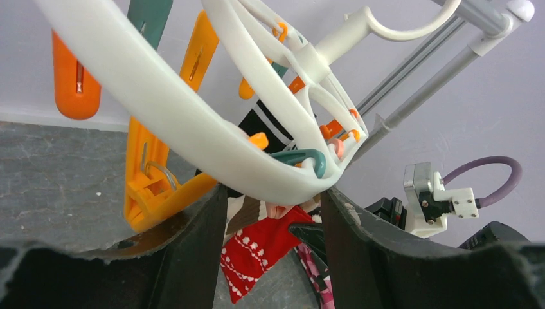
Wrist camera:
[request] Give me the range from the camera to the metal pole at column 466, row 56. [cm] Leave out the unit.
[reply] 33.6
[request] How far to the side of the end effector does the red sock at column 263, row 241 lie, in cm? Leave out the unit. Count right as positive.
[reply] -1.5
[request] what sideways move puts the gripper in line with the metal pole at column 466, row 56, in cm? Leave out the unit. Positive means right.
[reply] +23.5
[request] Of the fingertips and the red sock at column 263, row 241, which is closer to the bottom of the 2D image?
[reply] the red sock at column 263, row 241
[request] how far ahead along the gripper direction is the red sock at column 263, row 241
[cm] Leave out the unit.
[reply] 6.7
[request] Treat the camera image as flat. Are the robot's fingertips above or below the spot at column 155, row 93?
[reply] below
